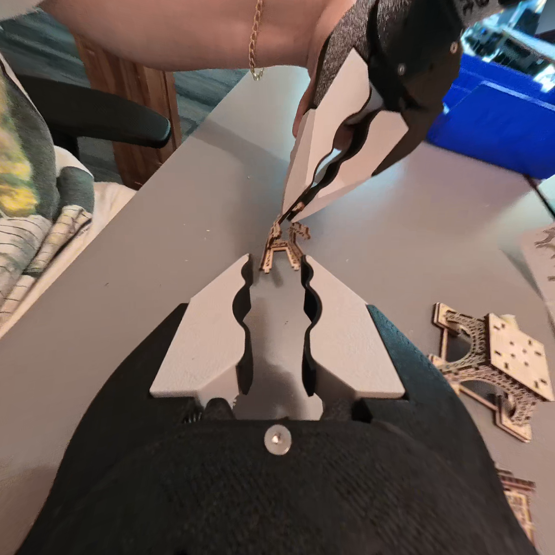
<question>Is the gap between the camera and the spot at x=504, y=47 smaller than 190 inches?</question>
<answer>Yes</answer>
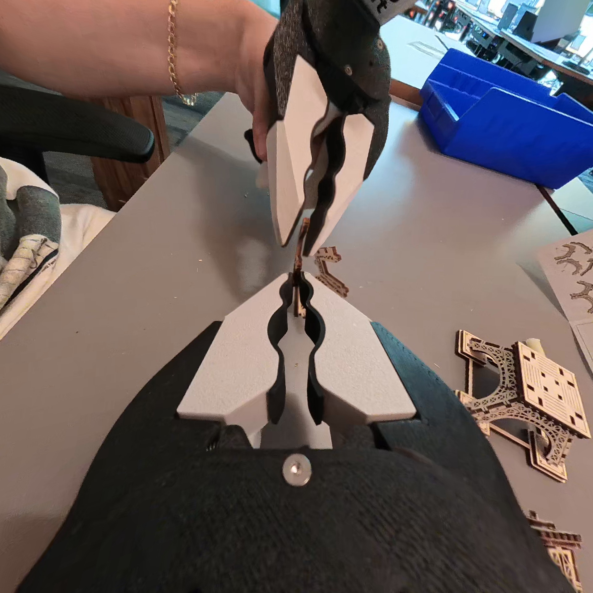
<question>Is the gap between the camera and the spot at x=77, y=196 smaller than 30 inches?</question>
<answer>No</answer>
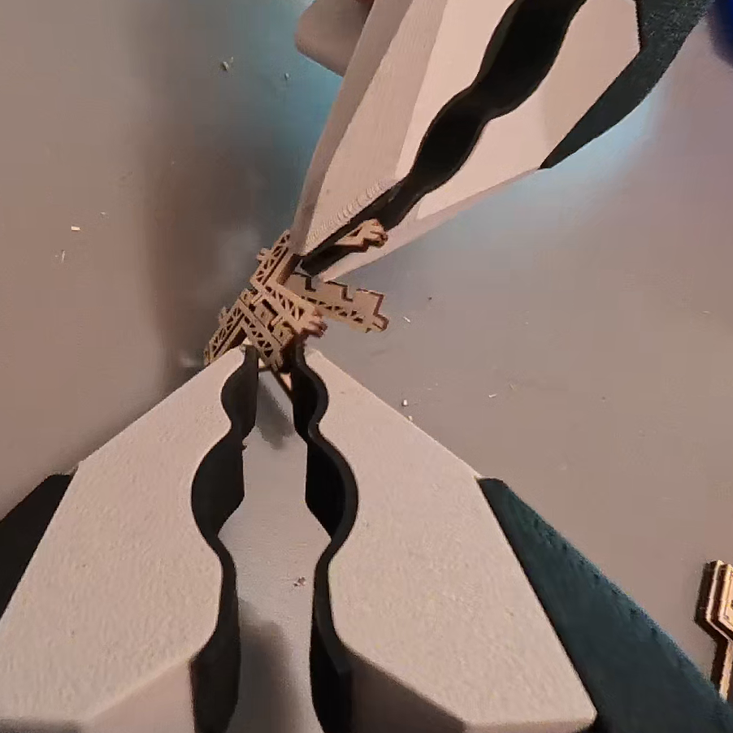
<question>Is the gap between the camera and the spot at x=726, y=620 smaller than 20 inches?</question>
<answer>Yes</answer>
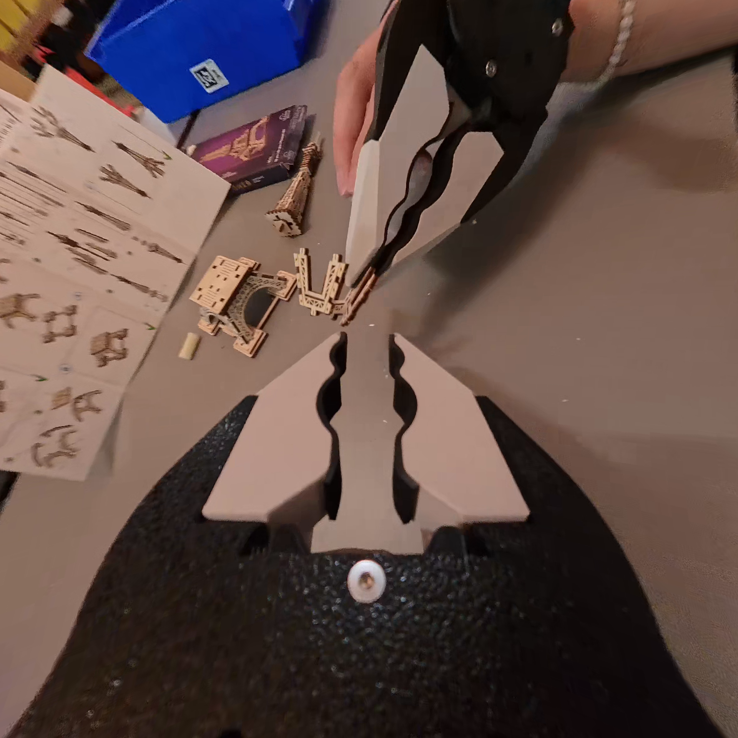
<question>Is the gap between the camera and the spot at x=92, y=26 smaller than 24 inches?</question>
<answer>No</answer>
